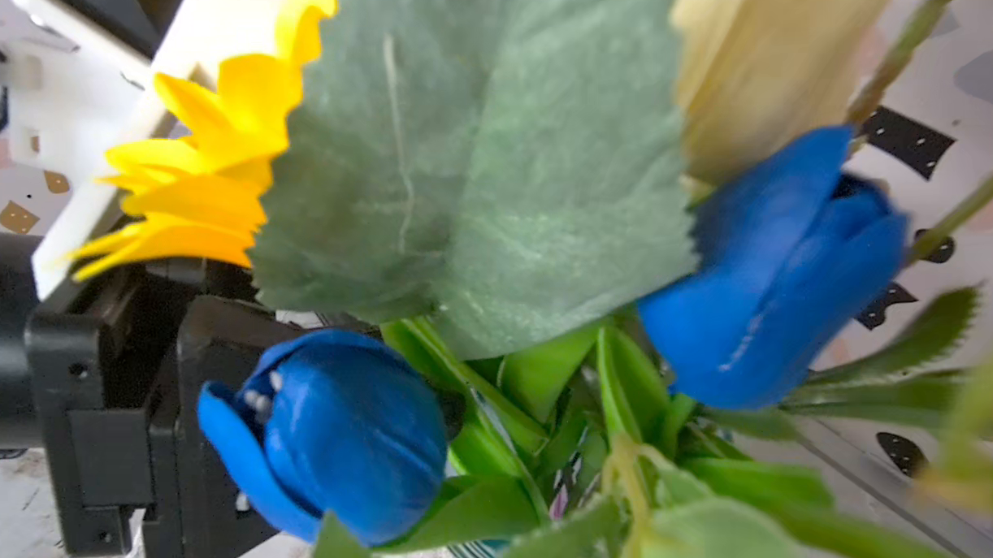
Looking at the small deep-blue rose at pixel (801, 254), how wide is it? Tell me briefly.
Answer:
27 millimeters or so.
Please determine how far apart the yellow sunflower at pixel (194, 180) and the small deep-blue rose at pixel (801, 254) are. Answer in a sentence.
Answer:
It's about 90 millimeters.
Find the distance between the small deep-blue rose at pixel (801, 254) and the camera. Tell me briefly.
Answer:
Close to 75 millimeters.
